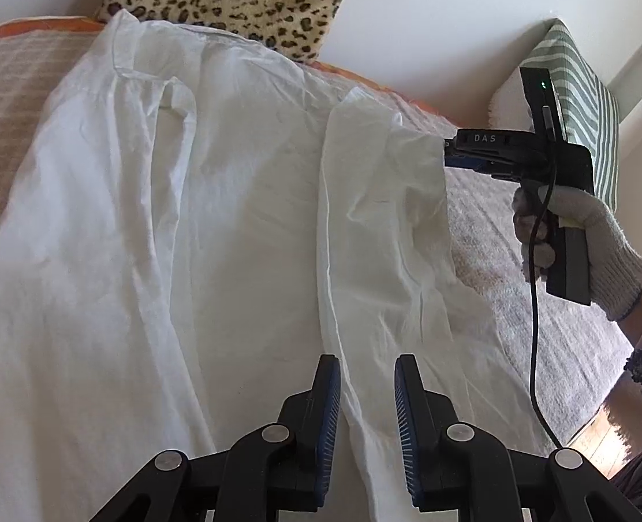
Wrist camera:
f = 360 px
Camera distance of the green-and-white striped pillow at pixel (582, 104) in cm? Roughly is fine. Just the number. 68
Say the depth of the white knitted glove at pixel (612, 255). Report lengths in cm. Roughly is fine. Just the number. 23
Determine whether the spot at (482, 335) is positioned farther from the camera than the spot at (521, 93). no
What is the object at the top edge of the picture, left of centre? It is a pillow with a leopard-spot pattern.
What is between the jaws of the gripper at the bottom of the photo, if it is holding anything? Nothing; its jaws are open above the white cloth.
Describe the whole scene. A large white cloth is spread over a bed, with pillows along the far side by a white wall. On the right, a gloved hand holds a black handheld gripper device against the cloth. Two black gripper jaws reach in from the bottom of the view.
